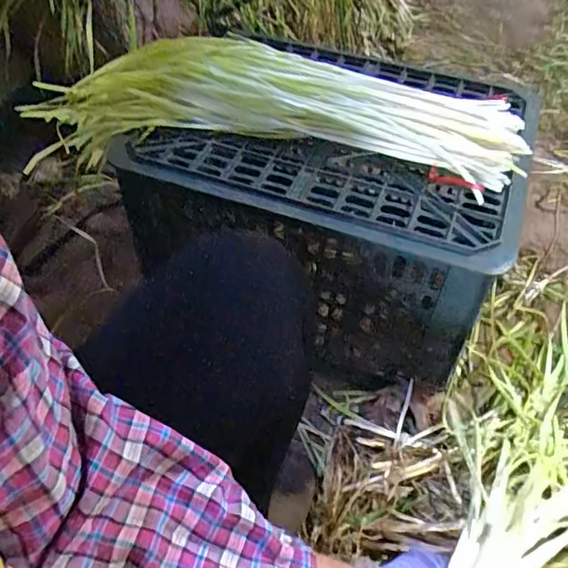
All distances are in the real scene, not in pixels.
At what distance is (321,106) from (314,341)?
330 mm

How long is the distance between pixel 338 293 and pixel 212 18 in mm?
542

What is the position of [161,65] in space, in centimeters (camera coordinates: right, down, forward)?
(-16.2, -28.7, 69.0)

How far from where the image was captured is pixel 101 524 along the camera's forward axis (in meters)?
0.325

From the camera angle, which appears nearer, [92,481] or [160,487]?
[92,481]

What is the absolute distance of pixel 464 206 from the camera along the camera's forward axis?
59.8 cm

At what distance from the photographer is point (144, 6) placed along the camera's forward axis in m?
0.871

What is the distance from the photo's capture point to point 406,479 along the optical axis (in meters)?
0.672

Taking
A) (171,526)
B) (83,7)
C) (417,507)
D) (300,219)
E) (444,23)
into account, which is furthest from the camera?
(444,23)

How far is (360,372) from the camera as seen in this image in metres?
0.784

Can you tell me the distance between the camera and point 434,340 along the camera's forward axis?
68.8 cm

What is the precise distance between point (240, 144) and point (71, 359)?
15.00 inches

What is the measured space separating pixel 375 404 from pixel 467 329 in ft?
0.557

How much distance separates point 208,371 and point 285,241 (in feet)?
1.080

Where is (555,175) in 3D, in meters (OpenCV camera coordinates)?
(0.583, -0.233, 1.124)

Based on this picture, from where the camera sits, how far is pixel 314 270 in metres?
0.662

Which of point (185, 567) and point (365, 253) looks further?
point (365, 253)

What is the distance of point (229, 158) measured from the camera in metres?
0.639

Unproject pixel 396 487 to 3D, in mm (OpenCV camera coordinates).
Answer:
(142, 257, 659)

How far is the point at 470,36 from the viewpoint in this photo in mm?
1462

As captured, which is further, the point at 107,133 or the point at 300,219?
the point at 107,133

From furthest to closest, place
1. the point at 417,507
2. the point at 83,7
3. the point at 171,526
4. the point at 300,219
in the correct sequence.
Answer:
the point at 83,7, the point at 417,507, the point at 300,219, the point at 171,526

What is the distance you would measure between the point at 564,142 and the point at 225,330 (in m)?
0.913
